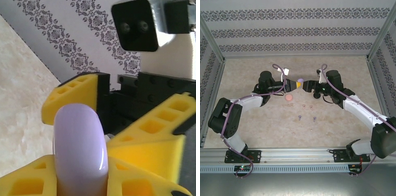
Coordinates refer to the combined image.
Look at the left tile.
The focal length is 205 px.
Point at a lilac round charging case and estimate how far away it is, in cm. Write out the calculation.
Location: (78, 159)
Endpoints: (54, 162), (107, 158)
Apparent size = √((107 − 54)² + (162 − 158)²) = 53 px
Physical size ≈ 1.9 cm
Distance = focal length × physical size ÷ apparent size = 205 × 1.9 ÷ 53 = 7.3 cm
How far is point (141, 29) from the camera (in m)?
0.152
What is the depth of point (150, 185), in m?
0.066
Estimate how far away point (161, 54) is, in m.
0.161
